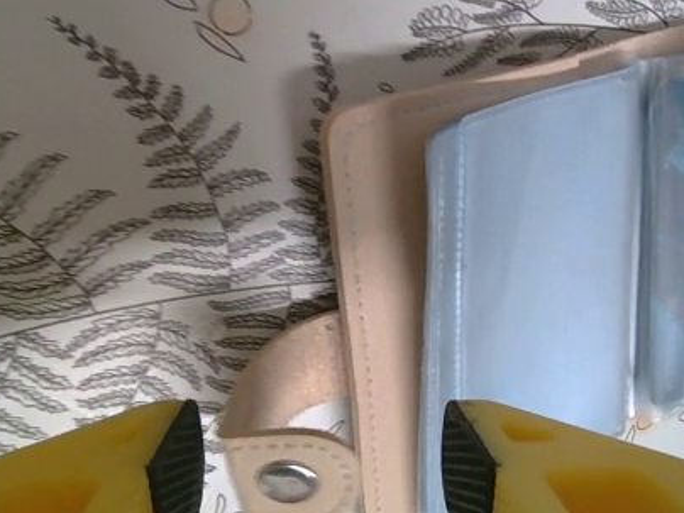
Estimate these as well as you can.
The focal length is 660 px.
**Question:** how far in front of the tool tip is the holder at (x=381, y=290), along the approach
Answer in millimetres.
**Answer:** Approximately 40 millimetres

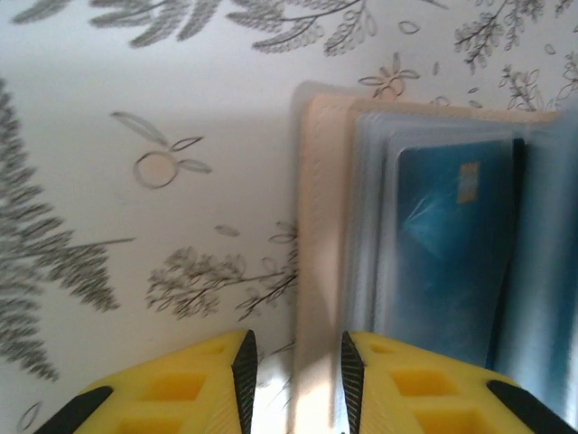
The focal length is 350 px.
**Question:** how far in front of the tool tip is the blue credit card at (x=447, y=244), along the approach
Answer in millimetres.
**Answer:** Approximately 24 millimetres

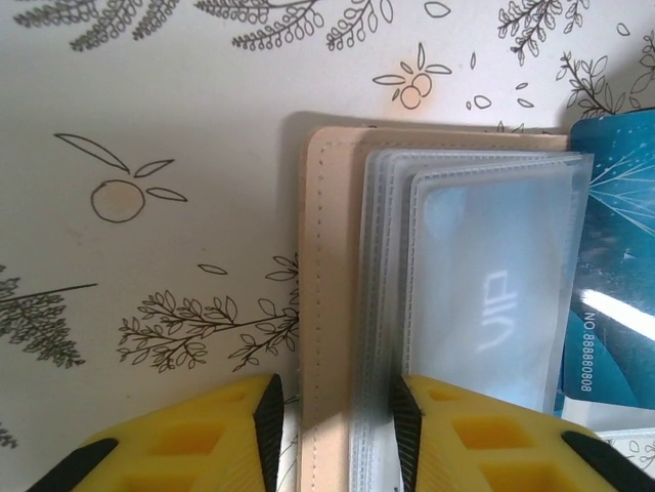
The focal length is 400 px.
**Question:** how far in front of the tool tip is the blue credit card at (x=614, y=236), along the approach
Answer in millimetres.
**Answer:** Approximately 28 millimetres

